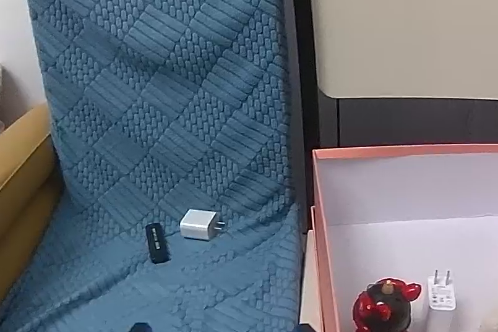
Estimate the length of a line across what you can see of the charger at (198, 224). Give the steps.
Actual size ≈ 6.6 cm
Edge pixels: (180, 223), (224, 227)
Size in pixels = √((224 - 180)² + (227 - 223)²) = 44 px
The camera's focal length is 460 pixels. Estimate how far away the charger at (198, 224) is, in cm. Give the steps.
Distance from the camera = focal length · actual size / size in pixels = 460 · 6.6 / 44 = 69.0 cm
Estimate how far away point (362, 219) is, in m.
0.60
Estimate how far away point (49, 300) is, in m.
0.62
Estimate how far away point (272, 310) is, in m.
0.56
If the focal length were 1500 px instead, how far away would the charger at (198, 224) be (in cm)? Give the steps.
Distance from the camera = focal length · actual size / size in pixels = 1500 · 6.6 / 44 = 225.0 cm
